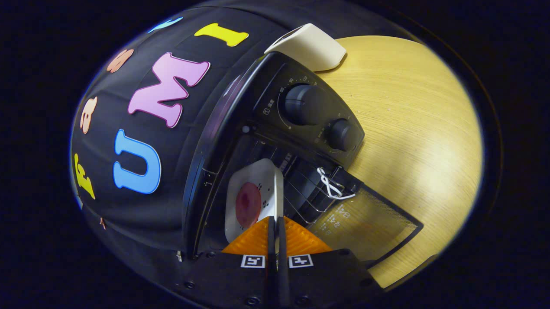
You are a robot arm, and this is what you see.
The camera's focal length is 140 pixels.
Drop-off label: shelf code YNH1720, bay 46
How much further away from here is the point at [173, 194] than the point at [361, 101]? In mm, please.
=> 364
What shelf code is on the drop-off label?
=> The shelf code is YNH1720.
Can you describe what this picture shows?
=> A wide-angle view shows a gripper with orange fingers near a black appliance with knobs on a light wooden surface, beside black material decorated with colorful letters.
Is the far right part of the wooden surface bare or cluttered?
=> The far right part of the wooden surface is bare.
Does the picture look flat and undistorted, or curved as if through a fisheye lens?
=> It looks curved, as if through a fisheye lens, with dark corners.
Is it the case that the point at [217, 141] is closer to the camera than the point at [380, 200]? (Y/N)
=> Y
Need depth of the black toaster oven seen at [300, 107] from the camera. In mm, please.
=> 93
